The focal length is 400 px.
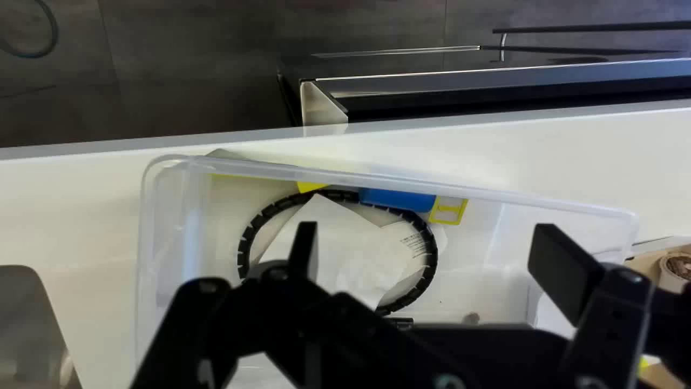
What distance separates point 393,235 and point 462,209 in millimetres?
69

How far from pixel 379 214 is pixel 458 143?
0.317 feet

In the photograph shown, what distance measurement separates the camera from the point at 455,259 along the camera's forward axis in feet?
1.320

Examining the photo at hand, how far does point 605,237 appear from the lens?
0.431m

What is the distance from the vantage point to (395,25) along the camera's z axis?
113.5 cm

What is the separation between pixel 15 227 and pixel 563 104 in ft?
1.686

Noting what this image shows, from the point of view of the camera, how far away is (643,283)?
0.112 metres

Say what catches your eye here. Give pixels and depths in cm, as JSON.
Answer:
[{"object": "slip", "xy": [418, 246], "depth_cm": 38.2}]

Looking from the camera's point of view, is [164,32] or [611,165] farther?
[164,32]

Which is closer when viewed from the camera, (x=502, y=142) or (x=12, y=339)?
(x=502, y=142)

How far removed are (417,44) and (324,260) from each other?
97.1cm

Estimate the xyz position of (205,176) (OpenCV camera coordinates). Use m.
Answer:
(-0.116, -0.016, 0.322)

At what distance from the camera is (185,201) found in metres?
0.281

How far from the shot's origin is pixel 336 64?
1.143 m

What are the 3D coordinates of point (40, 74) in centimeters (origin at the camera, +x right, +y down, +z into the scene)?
(-79.5, -31.3, 102.3)

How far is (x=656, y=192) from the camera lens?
0.423 m

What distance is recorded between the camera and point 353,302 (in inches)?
3.74

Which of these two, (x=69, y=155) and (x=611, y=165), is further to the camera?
(x=611, y=165)
